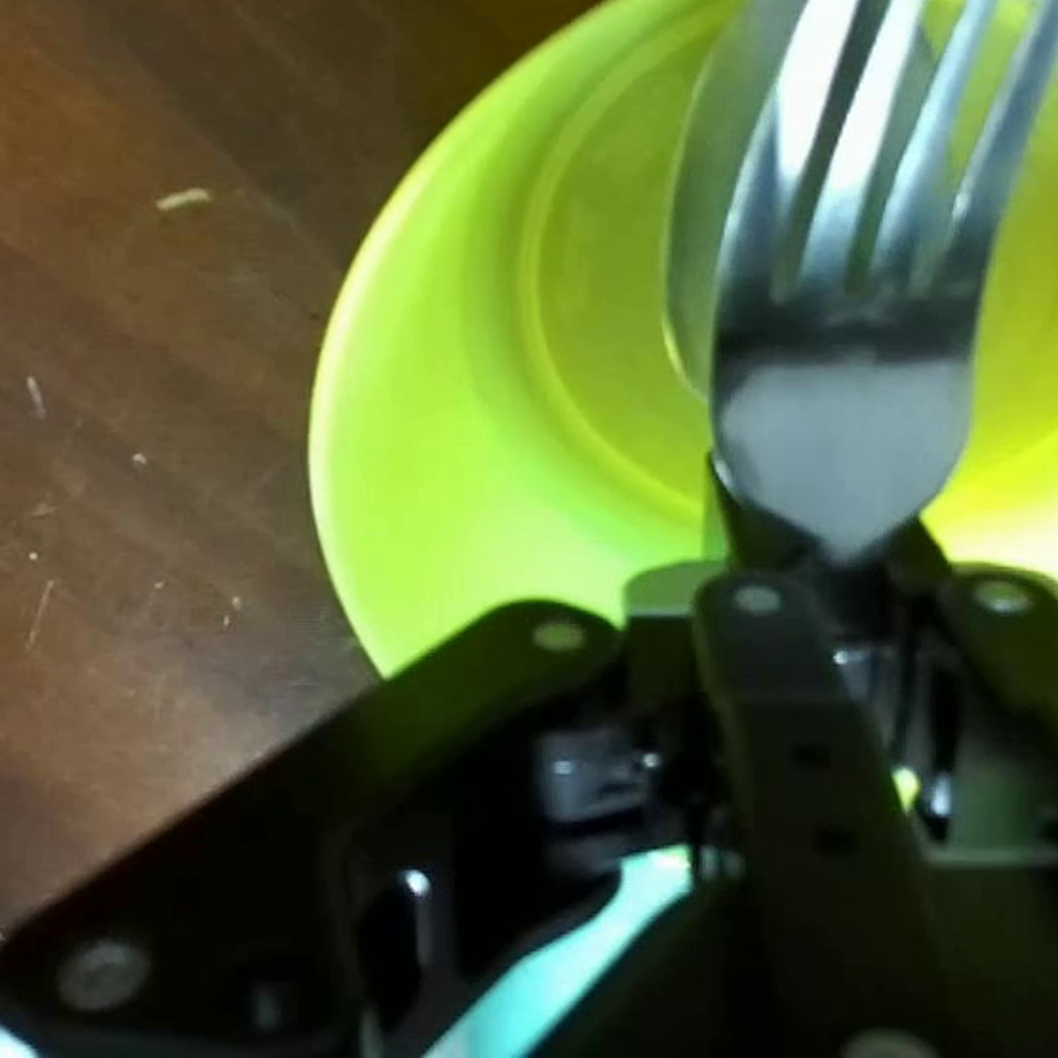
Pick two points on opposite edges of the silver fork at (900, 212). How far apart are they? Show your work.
Real span ≈ 2.9 cm
Opposite edges: (741, 171), (995, 237)
Span in pixels = √((995 − 741)² + (237 − 171)²) = 262 px
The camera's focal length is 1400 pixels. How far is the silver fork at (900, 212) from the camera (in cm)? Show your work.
Depth = focal length × real span ÷ span in pixels = 1400 × 2.9 ÷ 262 = 15.5 cm
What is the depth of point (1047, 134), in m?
0.169
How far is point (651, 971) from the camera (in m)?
0.086
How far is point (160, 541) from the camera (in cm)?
21.1
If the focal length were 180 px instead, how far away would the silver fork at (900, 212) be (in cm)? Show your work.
Depth = focal length × real span ÷ span in pixels = 180 × 2.9 ÷ 262 = 2.0 cm
